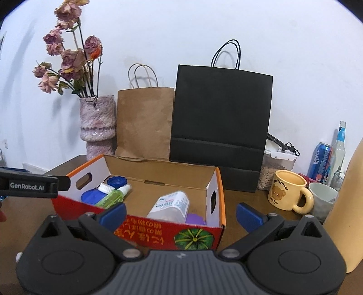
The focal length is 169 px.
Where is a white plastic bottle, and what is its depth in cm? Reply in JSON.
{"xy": [171, 205], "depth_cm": 28.1}
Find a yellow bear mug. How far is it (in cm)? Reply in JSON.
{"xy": [288, 190], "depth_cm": 35.1}
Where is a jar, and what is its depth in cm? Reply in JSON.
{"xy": [276, 168], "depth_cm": 43.1}
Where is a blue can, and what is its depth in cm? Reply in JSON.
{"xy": [321, 159], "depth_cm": 43.8}
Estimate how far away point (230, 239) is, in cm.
28.5
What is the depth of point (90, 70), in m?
0.392
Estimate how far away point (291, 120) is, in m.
0.473
